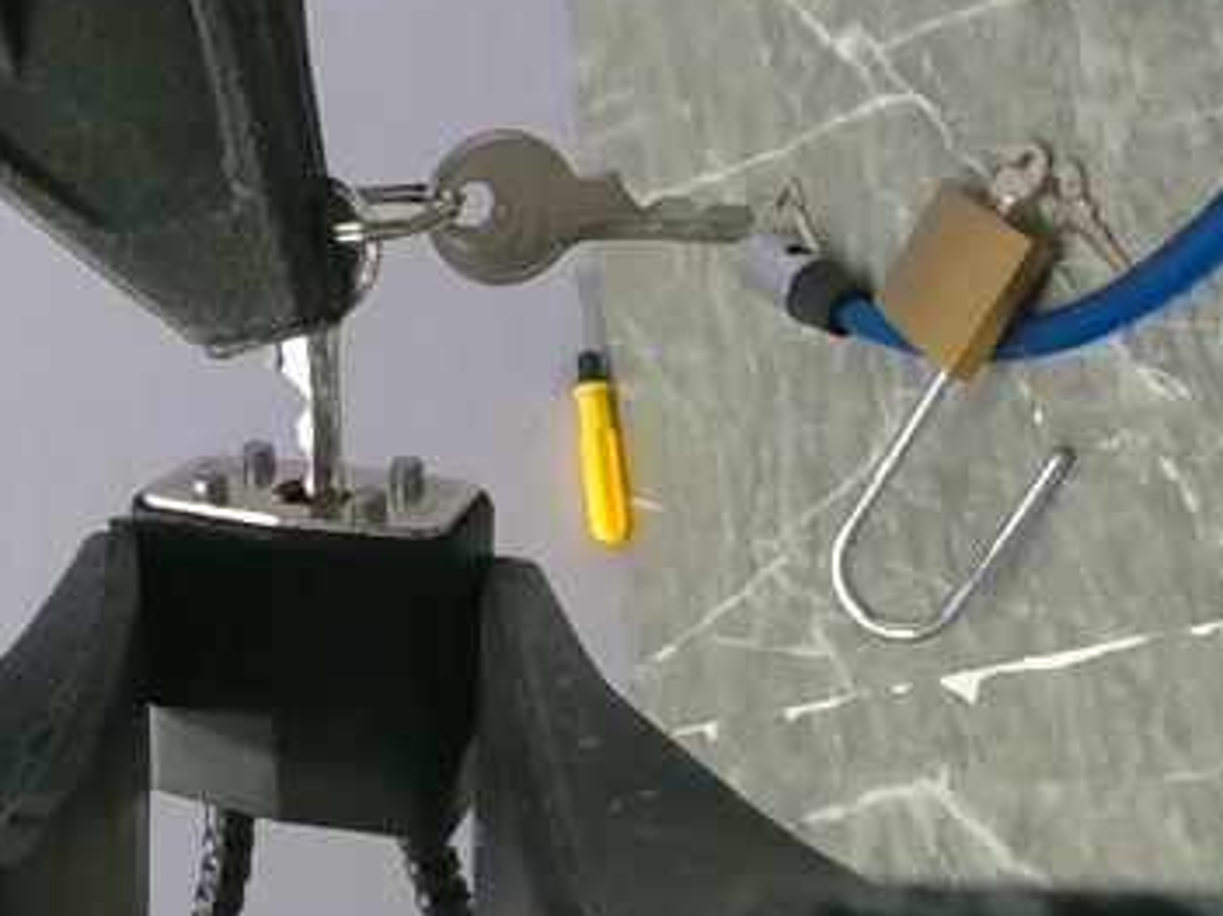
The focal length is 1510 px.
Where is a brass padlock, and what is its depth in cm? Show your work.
Position in the image: (970, 262)
Edge pixels: (914, 346), (1003, 212)
Size in pixels = √((1003 − 914)² + (346 − 212)²) = 161 px
Physical size ≈ 4.6 cm
Distance = focal length × physical size / size in pixels = 1510 × 4.6 / 161 = 43.1 cm
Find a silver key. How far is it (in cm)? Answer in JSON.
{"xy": [559, 207], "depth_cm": 14.6}
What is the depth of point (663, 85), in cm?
72.1
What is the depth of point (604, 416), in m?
0.77
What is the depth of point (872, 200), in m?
0.53
